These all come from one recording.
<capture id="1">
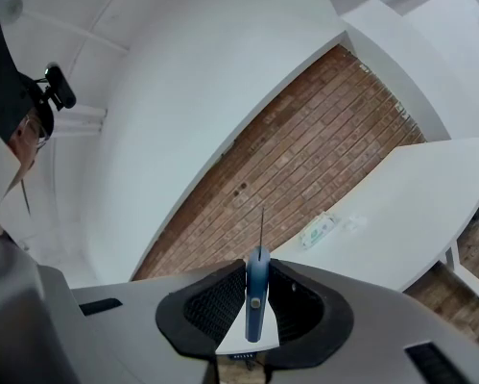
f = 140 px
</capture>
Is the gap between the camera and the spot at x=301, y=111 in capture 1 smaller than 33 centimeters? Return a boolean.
False
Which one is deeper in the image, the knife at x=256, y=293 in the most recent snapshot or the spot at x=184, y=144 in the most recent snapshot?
The spot at x=184, y=144 in the most recent snapshot
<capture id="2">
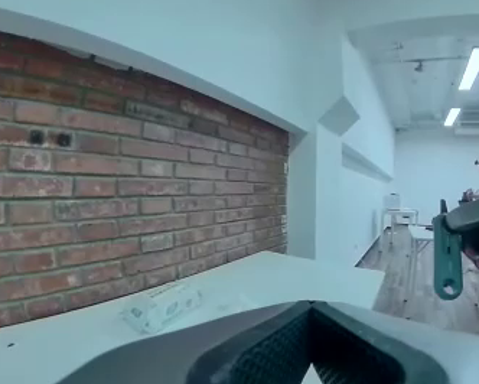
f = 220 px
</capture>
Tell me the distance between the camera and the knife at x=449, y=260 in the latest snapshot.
13.9 centimeters
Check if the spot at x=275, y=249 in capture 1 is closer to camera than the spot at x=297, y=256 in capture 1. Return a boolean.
False
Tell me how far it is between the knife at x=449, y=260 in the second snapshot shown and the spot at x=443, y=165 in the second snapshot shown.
512.8 centimeters
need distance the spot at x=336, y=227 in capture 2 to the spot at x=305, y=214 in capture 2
30.8 centimeters
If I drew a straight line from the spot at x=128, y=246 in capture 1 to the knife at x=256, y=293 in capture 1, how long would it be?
176.2 centimeters
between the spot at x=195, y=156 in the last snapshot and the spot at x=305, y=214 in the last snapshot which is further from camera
The spot at x=305, y=214 in the last snapshot
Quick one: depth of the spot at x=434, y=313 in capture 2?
113.1 centimeters
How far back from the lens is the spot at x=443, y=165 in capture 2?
325.9 centimeters
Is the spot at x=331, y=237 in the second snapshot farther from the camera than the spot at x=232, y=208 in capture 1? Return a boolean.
True
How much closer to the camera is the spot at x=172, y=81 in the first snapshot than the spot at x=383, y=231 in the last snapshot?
229.7 centimeters
